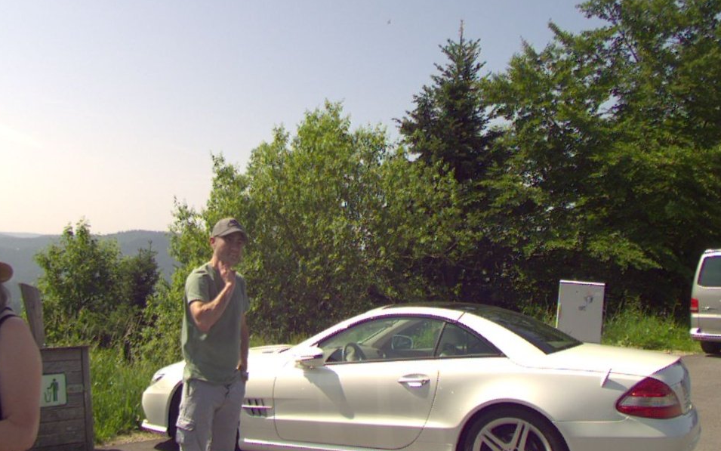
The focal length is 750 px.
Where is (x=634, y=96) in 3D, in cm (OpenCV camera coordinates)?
(670, -305, 2007)

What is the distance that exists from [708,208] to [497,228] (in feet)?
15.3

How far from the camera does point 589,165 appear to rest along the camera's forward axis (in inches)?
821

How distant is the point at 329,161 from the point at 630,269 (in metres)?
8.52

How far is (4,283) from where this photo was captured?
6.62ft

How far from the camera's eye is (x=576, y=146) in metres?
19.5

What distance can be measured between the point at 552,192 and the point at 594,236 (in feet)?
5.80

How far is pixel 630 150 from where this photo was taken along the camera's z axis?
58.3ft

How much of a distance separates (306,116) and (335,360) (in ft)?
50.3

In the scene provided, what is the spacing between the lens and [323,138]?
1814cm

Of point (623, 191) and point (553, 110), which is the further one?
point (623, 191)

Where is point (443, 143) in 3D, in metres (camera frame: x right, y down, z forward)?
(2.15, -2.08, 20.66)

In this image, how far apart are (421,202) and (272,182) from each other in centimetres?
378

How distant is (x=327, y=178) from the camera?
59.9ft

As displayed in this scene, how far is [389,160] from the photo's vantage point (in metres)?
19.7

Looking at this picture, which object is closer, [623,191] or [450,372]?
[450,372]

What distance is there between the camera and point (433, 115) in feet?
70.8

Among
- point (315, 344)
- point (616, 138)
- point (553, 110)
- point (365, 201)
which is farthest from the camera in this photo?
point (553, 110)

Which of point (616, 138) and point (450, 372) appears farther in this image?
point (616, 138)

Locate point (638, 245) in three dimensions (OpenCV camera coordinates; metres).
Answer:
(6.48, 0.49, 18.86)

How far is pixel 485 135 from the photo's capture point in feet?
73.4

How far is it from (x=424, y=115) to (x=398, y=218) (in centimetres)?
381

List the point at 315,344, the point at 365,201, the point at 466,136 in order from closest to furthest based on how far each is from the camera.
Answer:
the point at 315,344
the point at 365,201
the point at 466,136
